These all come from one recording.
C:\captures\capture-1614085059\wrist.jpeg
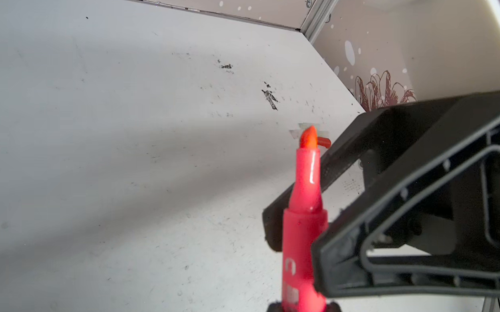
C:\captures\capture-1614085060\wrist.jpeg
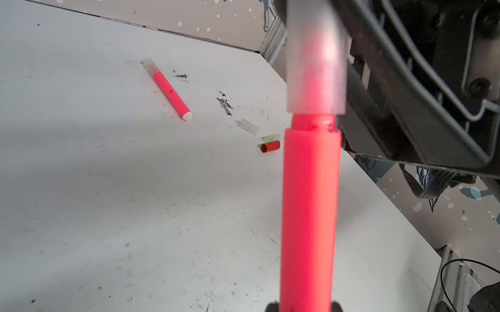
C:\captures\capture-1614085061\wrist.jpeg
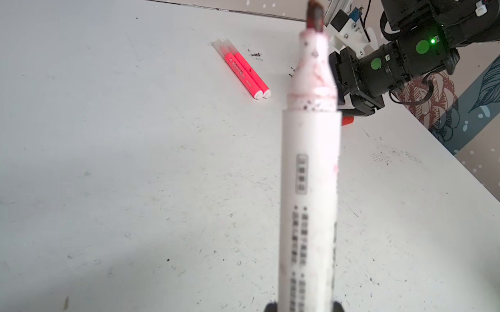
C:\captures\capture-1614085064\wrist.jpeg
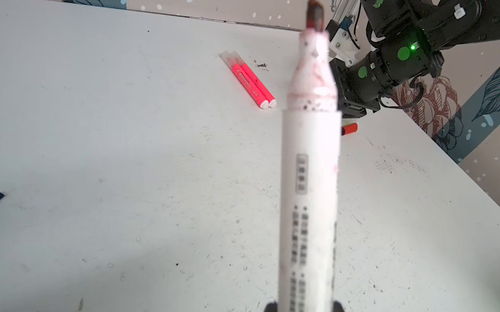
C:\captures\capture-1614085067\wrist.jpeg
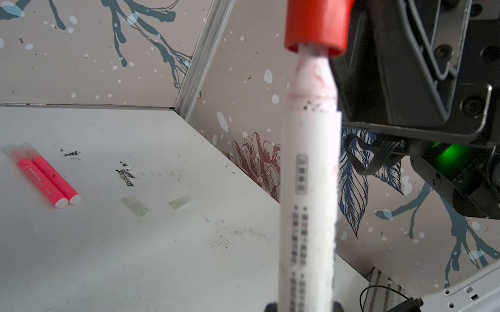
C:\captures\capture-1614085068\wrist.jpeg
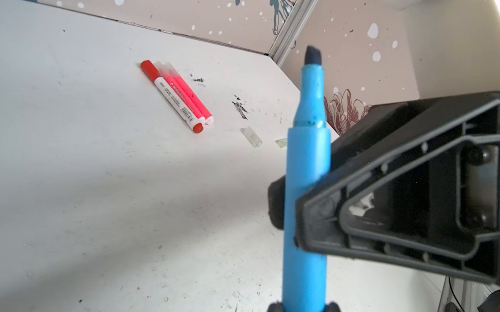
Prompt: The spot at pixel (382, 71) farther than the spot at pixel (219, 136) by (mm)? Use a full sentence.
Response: The depth of the spot at pixel (382, 71) exceeds that of the spot at pixel (219, 136) by 193 mm.

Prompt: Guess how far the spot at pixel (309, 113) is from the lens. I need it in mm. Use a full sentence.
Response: The spot at pixel (309, 113) is at a depth of 88 mm.

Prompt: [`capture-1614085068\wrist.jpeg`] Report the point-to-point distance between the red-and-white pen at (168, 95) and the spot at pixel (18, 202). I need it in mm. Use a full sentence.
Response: From the red-and-white pen at (168, 95) to the spot at pixel (18, 202) it is 229 mm.

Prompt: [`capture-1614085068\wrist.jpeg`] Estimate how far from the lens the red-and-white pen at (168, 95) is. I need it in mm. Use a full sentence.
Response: Looking through the camera, the red-and-white pen at (168, 95) is about 449 mm away.

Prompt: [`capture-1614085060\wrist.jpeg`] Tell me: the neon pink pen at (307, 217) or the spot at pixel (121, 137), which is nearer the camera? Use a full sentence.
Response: The nearer to the camera, of the neon pink pen at (307, 217) and the spot at pixel (121, 137), is the neon pink pen at (307, 217).

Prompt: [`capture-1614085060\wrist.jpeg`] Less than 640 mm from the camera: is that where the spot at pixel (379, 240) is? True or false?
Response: true

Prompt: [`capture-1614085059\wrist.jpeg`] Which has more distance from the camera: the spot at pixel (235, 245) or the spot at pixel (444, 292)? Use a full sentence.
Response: Checking the spot at pixel (444, 292) against the spot at pixel (235, 245), the farther from the camera turns out to be the spot at pixel (235, 245).

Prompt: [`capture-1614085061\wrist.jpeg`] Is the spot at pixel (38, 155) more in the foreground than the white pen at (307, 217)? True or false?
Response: false

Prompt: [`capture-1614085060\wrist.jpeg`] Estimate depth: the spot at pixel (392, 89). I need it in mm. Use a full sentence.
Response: The spot at pixel (392, 89) has a depth from the camera of 72 mm.

